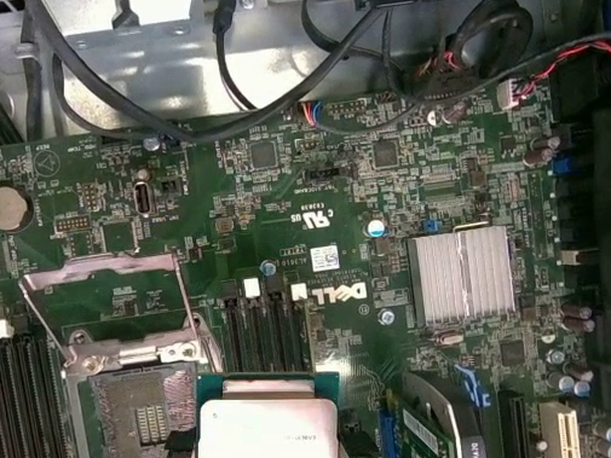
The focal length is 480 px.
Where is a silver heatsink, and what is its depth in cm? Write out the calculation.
Position in the image: (461, 271)
Edge pixels: (413, 283), (510, 269)
Size in pixels = √((510 − 413)² + (283 − 269)²) = 98 px
Actual size ≈ 4.6 cm
Distance from the camera = focal length × actual size / size in pixels = 480 × 4.6 / 98 = 22.5 cm
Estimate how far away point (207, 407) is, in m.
0.142
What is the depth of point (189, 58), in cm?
24.0
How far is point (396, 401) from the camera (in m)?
0.220
